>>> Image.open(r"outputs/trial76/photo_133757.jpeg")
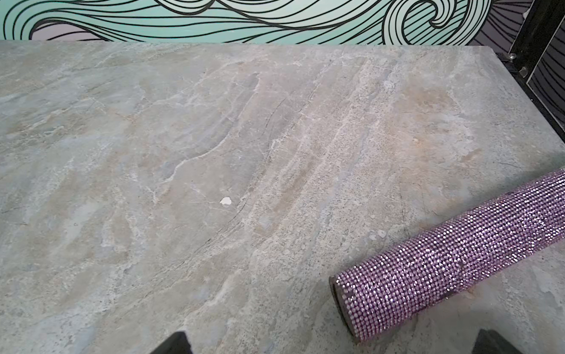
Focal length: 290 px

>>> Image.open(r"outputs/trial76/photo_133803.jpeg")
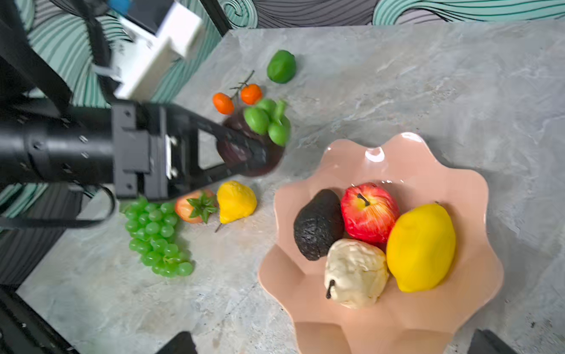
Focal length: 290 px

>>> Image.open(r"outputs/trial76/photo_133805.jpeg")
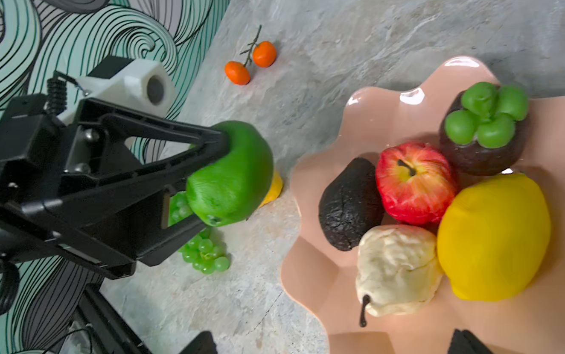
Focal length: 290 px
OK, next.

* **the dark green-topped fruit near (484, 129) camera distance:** 16 centimetres
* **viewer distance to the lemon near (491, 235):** 16 centimetres
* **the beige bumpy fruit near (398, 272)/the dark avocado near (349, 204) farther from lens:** the dark avocado
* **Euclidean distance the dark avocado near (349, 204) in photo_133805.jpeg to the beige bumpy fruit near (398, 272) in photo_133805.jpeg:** 7 centimetres
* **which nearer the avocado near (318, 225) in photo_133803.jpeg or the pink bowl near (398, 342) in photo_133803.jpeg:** the pink bowl
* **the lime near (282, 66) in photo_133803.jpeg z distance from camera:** 58 centimetres
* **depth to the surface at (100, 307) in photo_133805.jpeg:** 61 centimetres
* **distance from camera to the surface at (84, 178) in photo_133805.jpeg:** 15 centimetres
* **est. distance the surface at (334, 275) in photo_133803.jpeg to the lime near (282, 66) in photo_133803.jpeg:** 43 centimetres
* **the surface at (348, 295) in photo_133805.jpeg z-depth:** 25 centimetres
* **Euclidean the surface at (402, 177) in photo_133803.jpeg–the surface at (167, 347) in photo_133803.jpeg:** 32 centimetres
